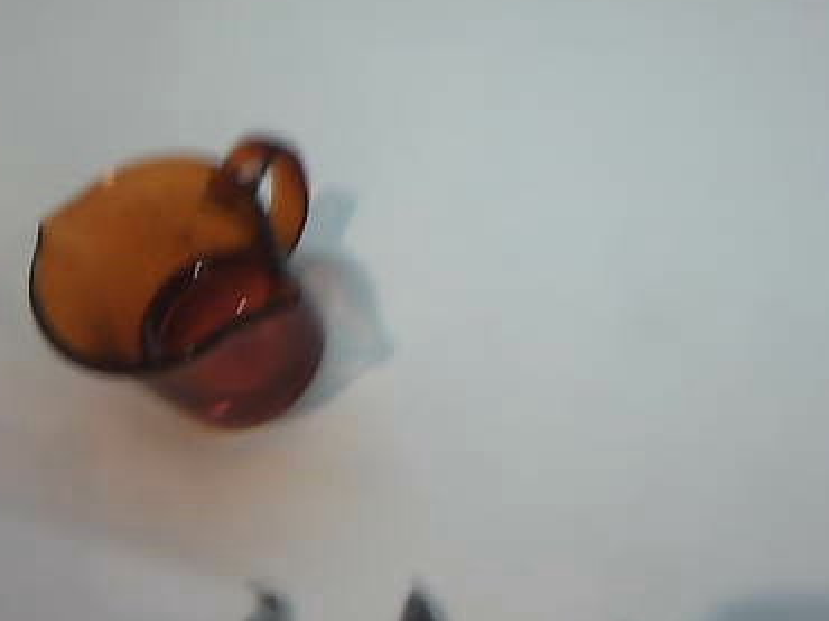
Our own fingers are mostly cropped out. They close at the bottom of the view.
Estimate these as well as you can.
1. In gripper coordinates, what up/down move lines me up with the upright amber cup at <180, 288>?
Down: 0.087 m.
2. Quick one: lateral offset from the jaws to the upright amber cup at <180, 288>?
Left: 0.069 m.
